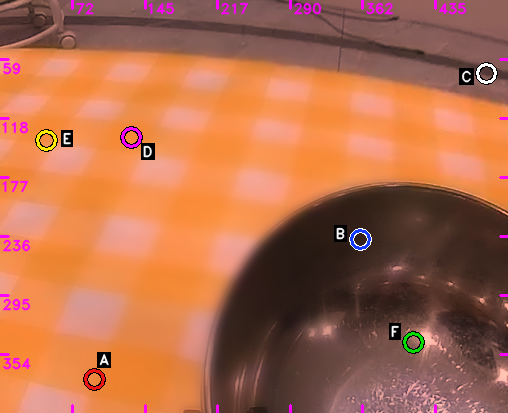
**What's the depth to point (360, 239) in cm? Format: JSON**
{"result_cm": 19.1}

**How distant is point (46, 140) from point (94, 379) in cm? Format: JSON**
{"result_cm": 19.2}

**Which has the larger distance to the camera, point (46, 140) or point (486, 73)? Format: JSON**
{"result": "point (486, 73)"}

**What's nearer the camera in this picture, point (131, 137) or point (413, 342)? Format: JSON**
{"result": "point (413, 342)"}

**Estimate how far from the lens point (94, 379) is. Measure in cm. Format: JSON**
{"result_cm": 23.9}

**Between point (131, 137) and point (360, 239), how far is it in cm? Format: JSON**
{"result_cm": 22.3}

